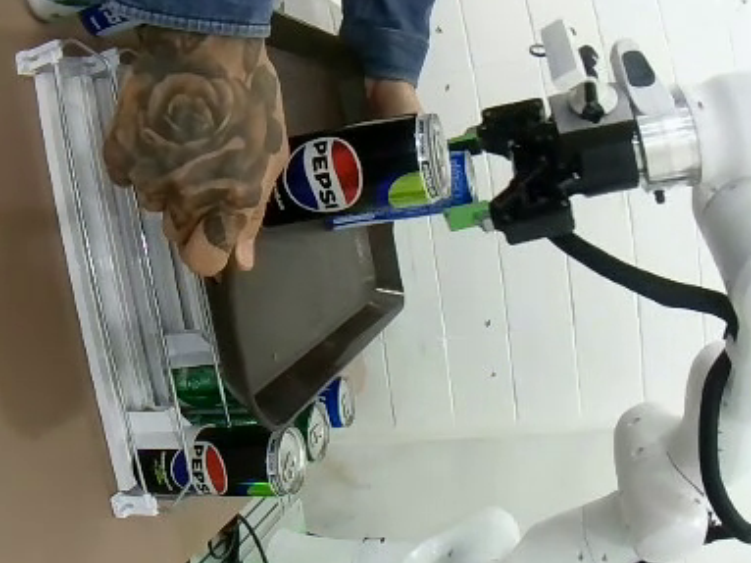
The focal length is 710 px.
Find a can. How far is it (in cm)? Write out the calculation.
Position in the image: (226, 461)
Edges: (138, 460), (304, 460)
Size in pixels = 304 - 138 = 166 px
True size ≈ 13.6 cm
Distance = focal length · true size / size in pixels = 710 · 13.6 / 166 = 58.2 cm
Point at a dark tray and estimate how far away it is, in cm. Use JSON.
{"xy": [322, 291], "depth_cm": 62.3}
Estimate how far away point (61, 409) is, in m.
0.520
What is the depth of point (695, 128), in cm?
47.4
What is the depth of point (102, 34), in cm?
57.1
